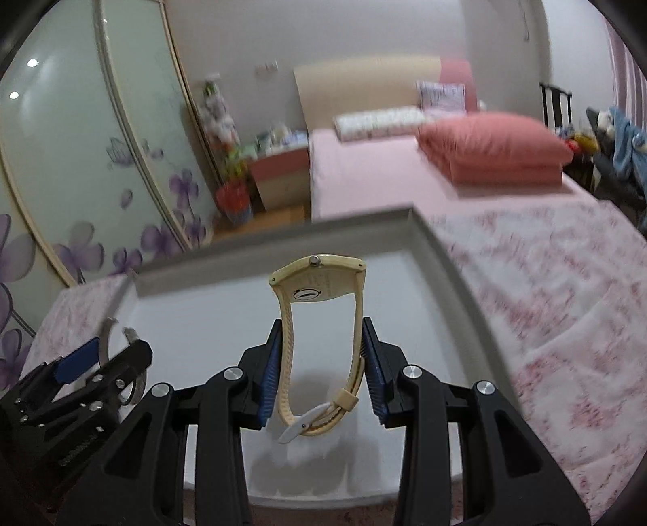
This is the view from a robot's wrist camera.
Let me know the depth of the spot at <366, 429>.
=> 11.4 centimetres
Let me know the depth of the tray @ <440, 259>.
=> 17.1 centimetres
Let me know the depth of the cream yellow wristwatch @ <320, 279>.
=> 11.4 centimetres
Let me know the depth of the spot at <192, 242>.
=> 153.3 centimetres
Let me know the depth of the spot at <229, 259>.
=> 23.4 centimetres
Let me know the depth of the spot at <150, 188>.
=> 115.2 centimetres
